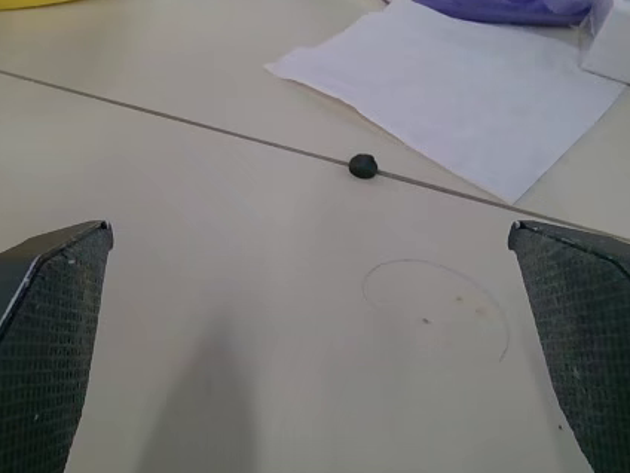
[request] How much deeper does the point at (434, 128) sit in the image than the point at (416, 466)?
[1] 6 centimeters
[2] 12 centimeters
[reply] [2]
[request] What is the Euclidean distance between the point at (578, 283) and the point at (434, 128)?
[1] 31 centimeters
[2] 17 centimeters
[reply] [2]
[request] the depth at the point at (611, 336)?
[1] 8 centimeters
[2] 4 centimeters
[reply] [1]
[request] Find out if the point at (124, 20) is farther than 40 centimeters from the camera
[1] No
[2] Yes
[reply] [1]
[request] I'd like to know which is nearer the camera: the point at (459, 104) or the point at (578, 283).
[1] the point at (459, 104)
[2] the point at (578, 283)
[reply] [2]
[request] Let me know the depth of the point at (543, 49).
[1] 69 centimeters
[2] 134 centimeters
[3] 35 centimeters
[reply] [3]
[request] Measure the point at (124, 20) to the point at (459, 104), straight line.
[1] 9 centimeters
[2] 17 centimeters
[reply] [2]
